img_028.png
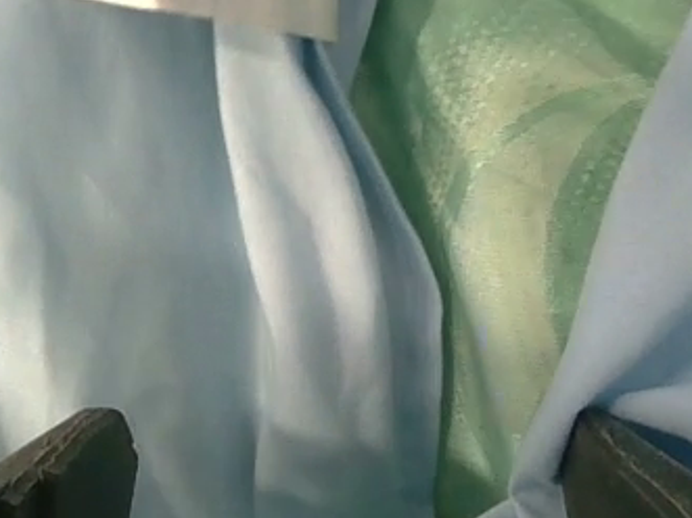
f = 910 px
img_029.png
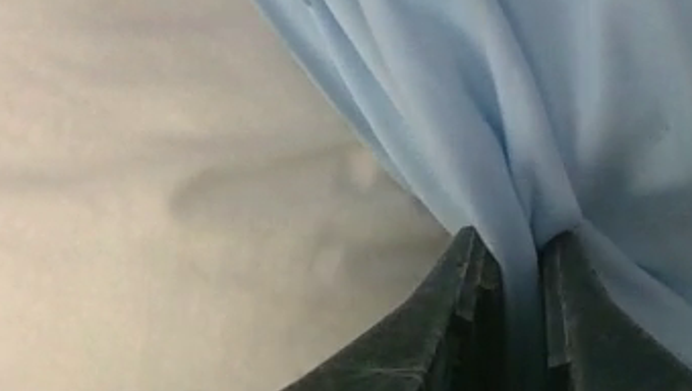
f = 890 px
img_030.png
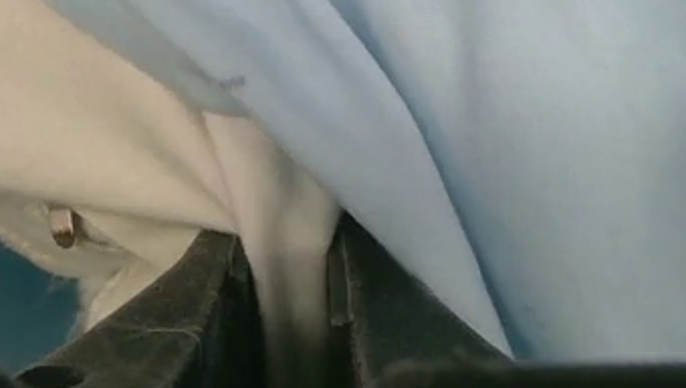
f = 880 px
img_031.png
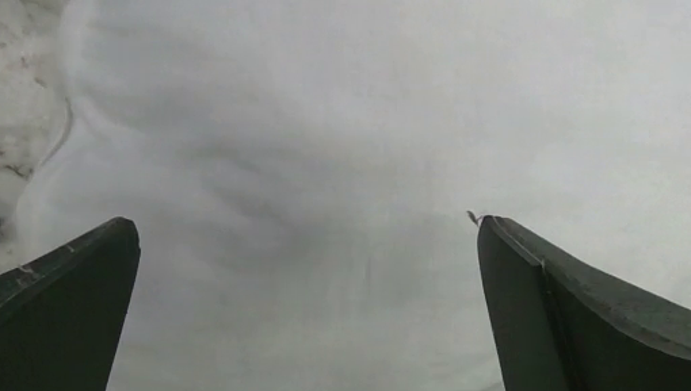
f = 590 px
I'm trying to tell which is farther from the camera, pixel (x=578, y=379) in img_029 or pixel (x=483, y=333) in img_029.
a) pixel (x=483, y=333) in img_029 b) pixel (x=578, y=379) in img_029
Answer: a) pixel (x=483, y=333) in img_029
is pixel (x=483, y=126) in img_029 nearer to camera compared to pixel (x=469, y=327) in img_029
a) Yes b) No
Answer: b) No
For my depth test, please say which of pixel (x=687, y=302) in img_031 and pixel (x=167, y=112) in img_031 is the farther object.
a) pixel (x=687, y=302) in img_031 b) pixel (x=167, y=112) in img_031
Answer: a) pixel (x=687, y=302) in img_031
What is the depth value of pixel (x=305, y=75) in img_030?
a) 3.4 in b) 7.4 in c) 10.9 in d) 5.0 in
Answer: d) 5.0 in
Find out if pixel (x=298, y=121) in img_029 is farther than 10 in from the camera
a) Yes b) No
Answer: b) No
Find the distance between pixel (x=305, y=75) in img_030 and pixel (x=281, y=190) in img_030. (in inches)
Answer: 0.7 in
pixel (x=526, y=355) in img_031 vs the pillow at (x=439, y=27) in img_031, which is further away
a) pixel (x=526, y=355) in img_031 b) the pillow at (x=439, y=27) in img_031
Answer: b) the pillow at (x=439, y=27) in img_031
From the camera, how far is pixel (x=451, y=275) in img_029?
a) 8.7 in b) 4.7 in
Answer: b) 4.7 in
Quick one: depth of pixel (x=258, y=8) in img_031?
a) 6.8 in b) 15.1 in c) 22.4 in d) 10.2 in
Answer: a) 6.8 in
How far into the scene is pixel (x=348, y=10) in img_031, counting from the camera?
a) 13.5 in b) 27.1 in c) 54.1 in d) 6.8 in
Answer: d) 6.8 in
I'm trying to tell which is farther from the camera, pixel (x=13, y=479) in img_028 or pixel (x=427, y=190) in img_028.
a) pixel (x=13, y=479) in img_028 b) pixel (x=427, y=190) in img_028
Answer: b) pixel (x=427, y=190) in img_028
